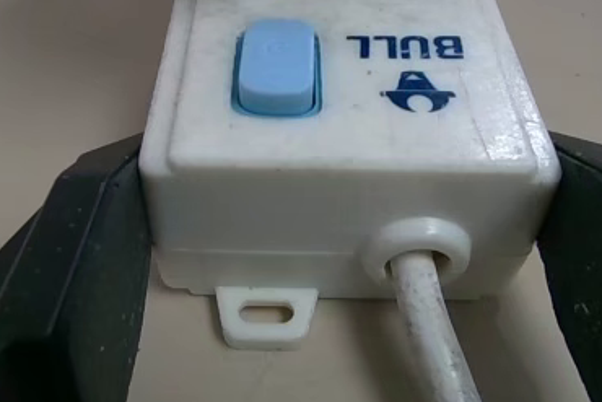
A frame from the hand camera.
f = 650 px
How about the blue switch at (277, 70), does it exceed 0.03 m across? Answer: Nope.
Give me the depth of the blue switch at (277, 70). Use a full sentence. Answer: The blue switch at (277, 70) sits 0.091 m from the camera.
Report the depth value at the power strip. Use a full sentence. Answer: From the viewpoint of this photo, the power strip is 0.090 m away.
